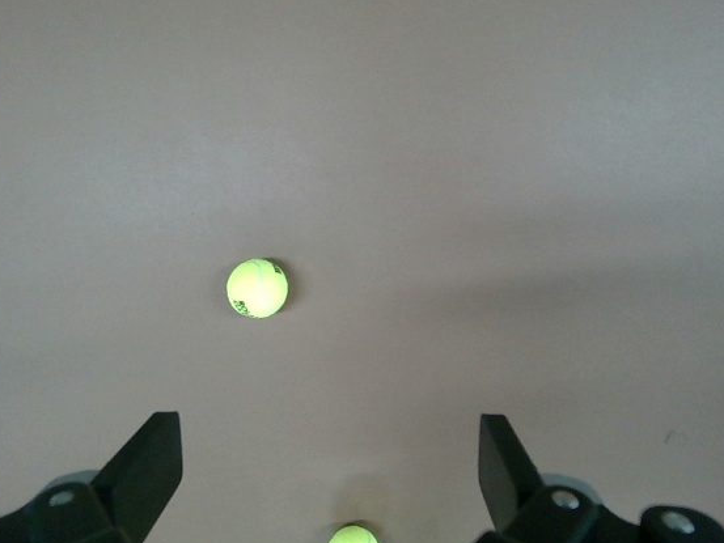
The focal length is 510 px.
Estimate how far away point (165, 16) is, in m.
0.585
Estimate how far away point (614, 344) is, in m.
0.622
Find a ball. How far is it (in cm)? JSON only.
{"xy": [257, 284], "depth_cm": 57.5}
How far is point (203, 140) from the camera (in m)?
0.599
